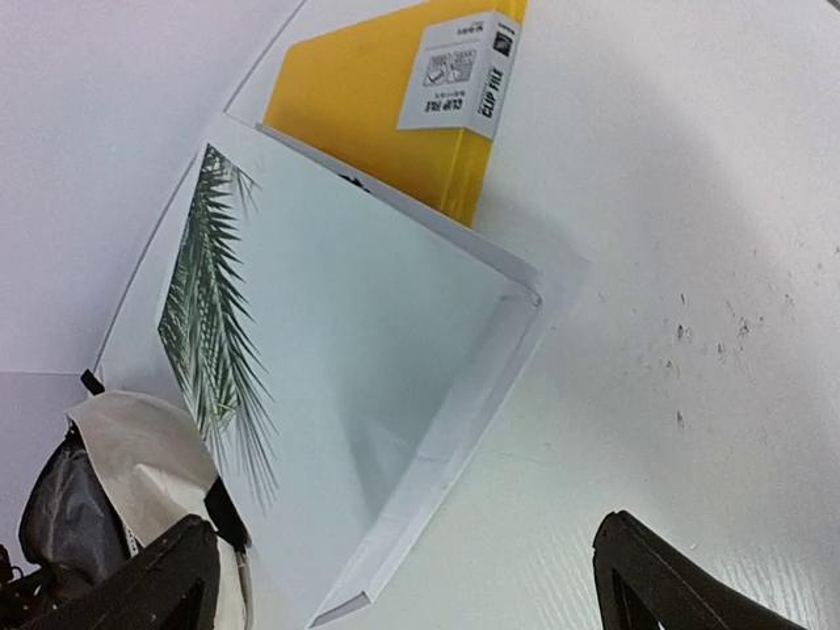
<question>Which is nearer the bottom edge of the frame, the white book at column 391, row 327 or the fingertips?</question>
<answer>The fingertips are nearer the bottom of the frame than the white book at column 391, row 327.</answer>
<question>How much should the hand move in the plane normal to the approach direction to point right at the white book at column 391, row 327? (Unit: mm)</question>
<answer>Move 8 millimetres left and 22 millimetres up.</answer>
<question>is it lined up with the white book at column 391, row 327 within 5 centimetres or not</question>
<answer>yes</answer>
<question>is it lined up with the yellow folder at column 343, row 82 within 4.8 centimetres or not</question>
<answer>no</answer>
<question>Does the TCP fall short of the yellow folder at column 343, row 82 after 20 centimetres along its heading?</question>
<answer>yes</answer>
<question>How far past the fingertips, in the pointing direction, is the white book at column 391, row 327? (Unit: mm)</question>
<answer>The white book at column 391, row 327 is 62 millimetres ahead.</answer>
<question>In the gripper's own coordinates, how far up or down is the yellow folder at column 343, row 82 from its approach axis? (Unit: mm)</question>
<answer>It's 107 millimetres up.</answer>
